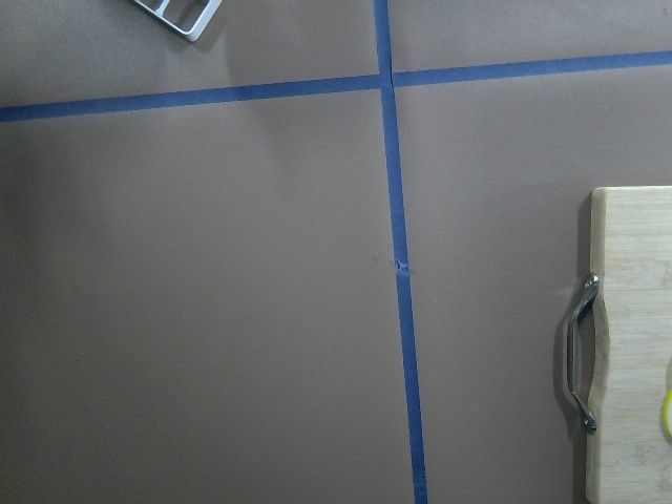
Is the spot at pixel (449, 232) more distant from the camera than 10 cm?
Yes
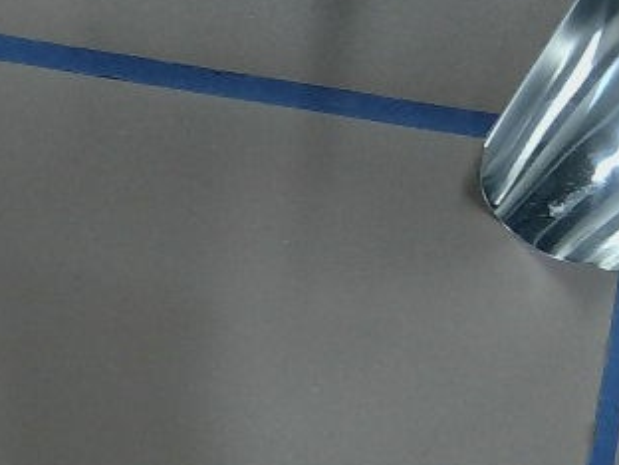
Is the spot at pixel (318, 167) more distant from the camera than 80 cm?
No
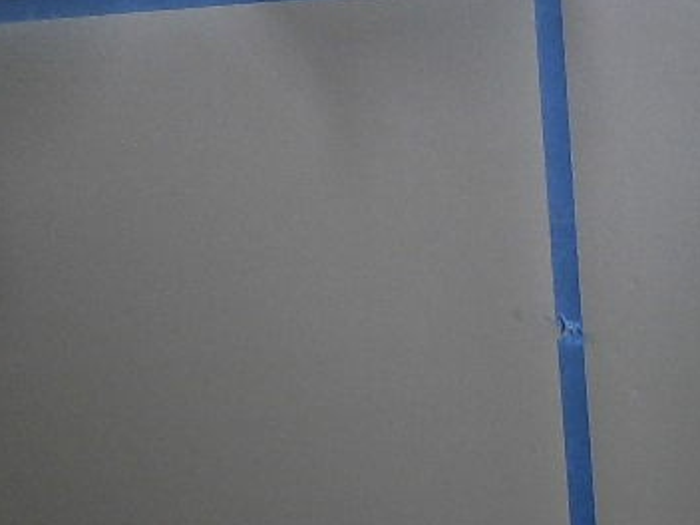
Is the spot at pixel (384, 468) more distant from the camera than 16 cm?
Yes
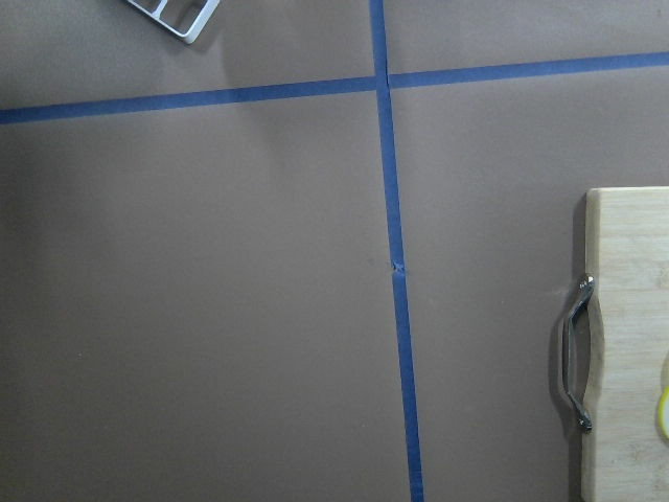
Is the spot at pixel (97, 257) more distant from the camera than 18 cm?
Yes
